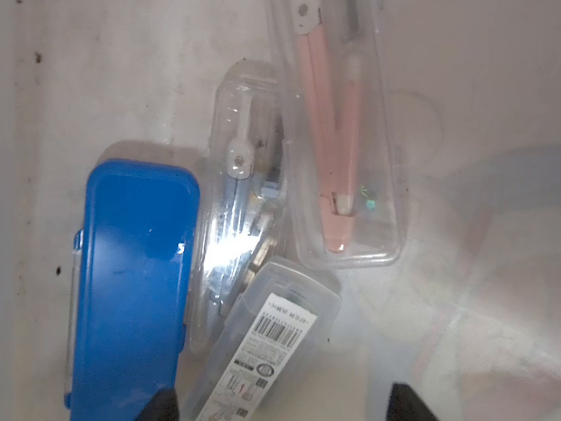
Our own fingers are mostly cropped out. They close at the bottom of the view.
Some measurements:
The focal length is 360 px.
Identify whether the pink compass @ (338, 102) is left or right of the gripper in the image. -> Right.
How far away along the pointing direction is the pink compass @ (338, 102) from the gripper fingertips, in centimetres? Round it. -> Around 10 centimetres.
